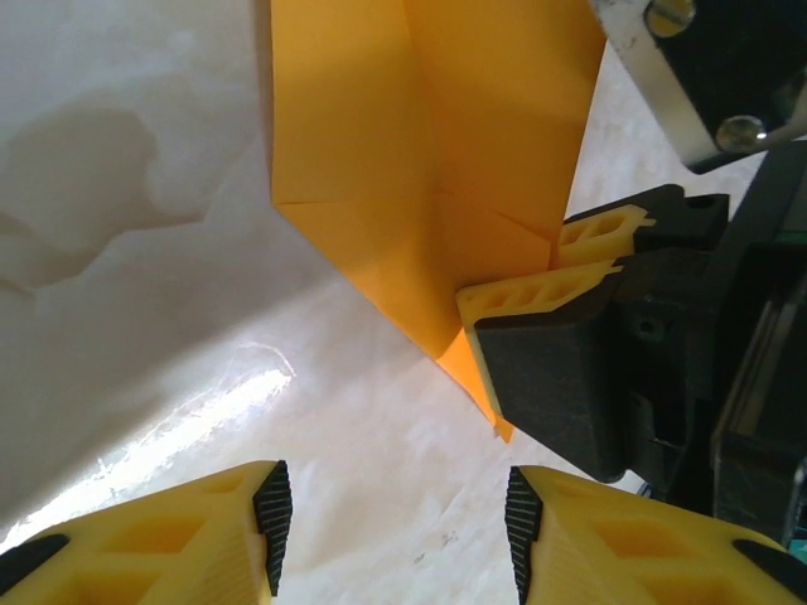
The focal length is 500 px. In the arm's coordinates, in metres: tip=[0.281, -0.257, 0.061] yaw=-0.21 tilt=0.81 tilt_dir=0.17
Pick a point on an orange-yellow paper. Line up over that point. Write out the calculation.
Orange-yellow paper: at (426, 126)
Where the gripper would land: (269, 416)
Offset right in the picture ~ 0.052 m
Offset up in the picture ~ 0.077 m
Picture right, in the arm's axes = (cos(yaw), sin(yaw)) = (cos(-0.21), sin(-0.21)) = (0.978, -0.208)
Picture up, in the arm's axes = (-sin(yaw), cos(yaw)) = (0.208, 0.978)
Move = offset right * picture right + offset up * picture up = 0.052 * (0.978, -0.208) + 0.077 * (0.208, 0.978) = (0.067, 0.064) m
Goal = tip + move = (0.281, -0.257) + (0.067, 0.064) = (0.348, -0.193) m
Length of the move = sqrt(0.067**2 + 0.064**2) = 0.093 m
Lined up to begin with (within 0.02 m)? 0.093 >= 0.02, so no
